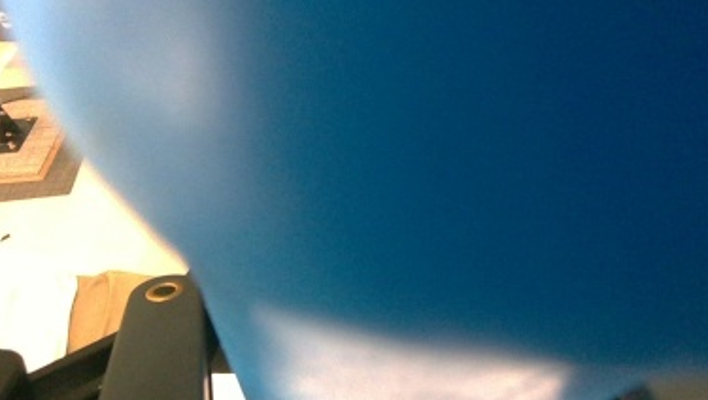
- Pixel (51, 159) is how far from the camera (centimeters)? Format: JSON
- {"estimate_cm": 133.3}
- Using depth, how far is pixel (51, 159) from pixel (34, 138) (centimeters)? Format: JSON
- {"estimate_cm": 14.5}
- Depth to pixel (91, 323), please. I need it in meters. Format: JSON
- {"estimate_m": 0.396}
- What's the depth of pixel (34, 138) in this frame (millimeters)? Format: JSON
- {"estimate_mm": 1388}
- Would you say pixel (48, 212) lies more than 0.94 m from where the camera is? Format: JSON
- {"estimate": true}
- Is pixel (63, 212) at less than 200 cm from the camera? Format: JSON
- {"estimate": true}
